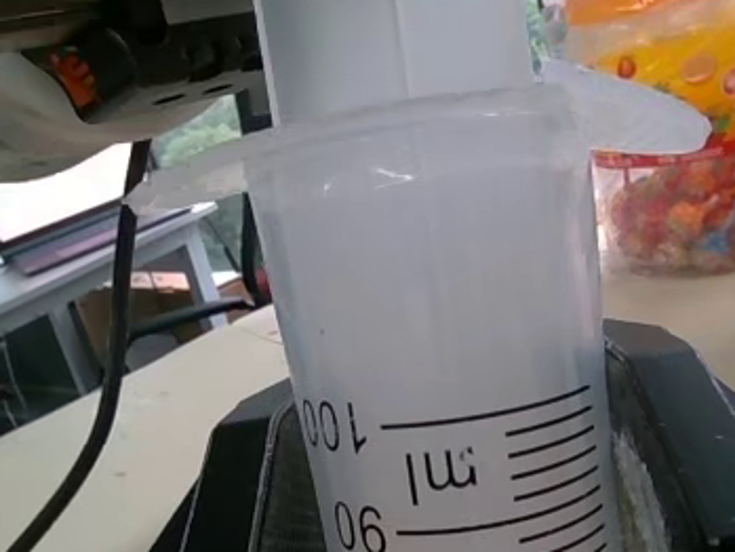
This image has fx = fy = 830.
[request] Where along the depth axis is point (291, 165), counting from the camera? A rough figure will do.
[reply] 8 cm
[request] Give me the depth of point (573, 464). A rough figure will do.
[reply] 8 cm
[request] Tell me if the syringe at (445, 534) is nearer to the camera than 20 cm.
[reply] yes
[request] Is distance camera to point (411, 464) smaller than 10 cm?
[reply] yes
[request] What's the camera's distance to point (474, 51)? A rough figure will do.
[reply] 8 cm
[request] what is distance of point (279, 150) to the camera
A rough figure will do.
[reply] 8 cm
